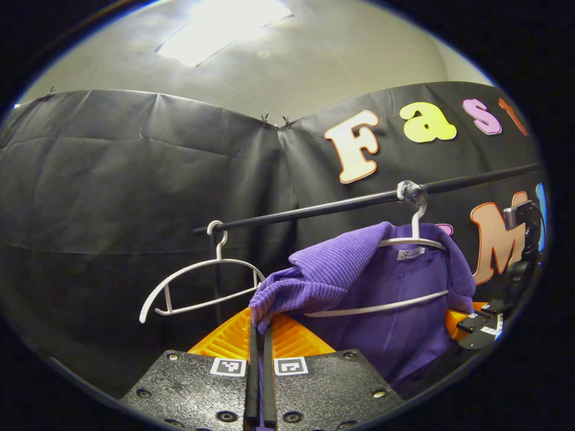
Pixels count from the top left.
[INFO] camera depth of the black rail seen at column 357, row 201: 0.243 meters
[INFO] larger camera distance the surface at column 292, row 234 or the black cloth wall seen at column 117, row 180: The surface at column 292, row 234
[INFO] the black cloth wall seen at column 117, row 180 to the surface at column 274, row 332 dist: 0.506 meters
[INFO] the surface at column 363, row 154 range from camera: 0.686 meters
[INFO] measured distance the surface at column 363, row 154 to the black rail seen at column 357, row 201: 0.550 meters
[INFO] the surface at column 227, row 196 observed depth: 0.609 meters
